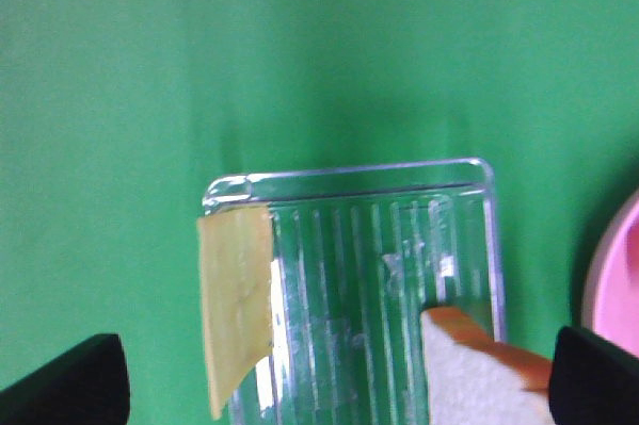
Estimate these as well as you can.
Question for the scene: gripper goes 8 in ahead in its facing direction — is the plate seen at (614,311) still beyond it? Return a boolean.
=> False
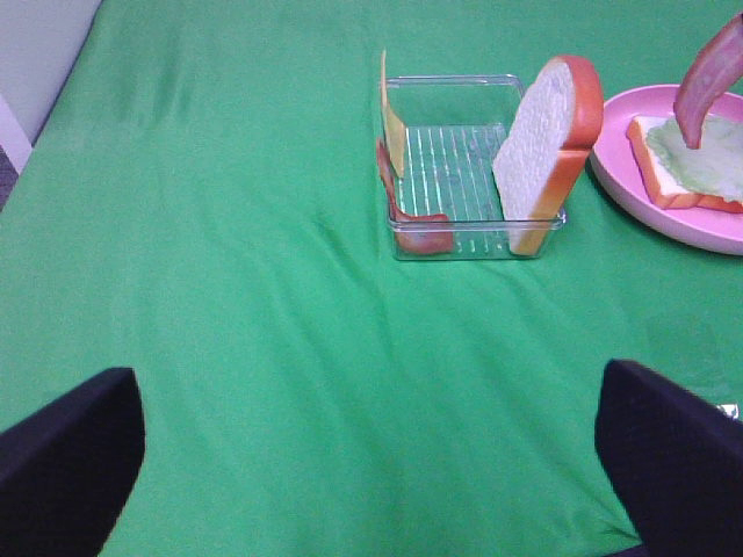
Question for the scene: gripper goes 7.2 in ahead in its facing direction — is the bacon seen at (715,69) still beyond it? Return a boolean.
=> True
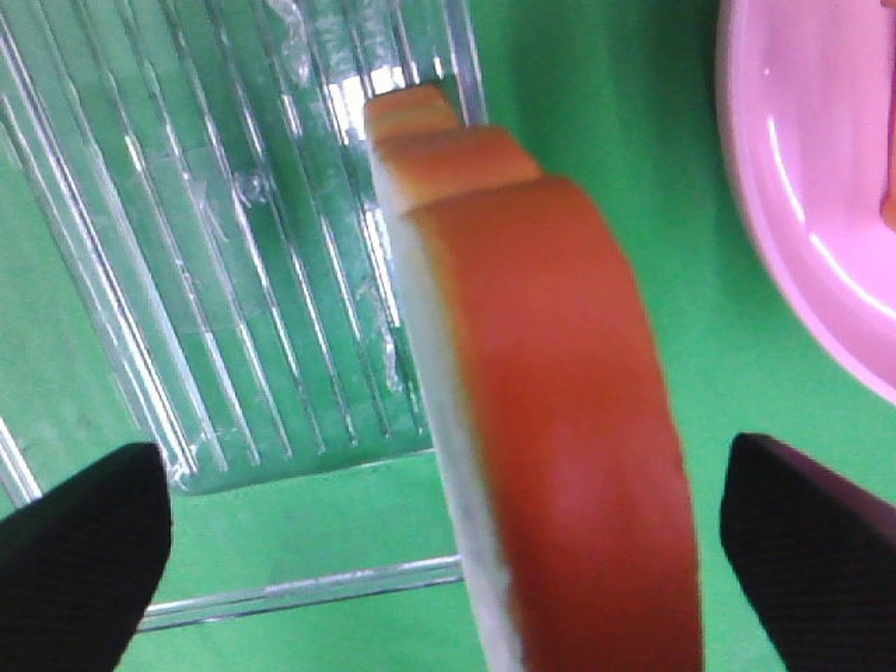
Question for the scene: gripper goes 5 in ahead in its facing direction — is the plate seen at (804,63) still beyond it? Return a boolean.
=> False
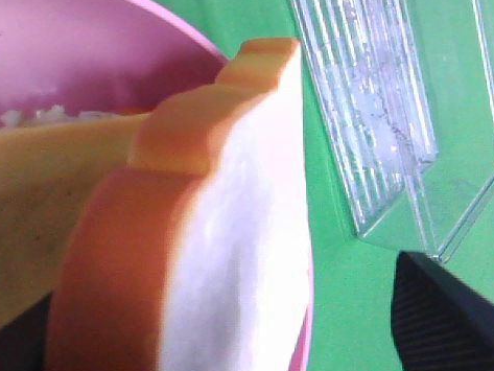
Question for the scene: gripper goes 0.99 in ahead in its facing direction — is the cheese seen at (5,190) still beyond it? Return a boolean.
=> False
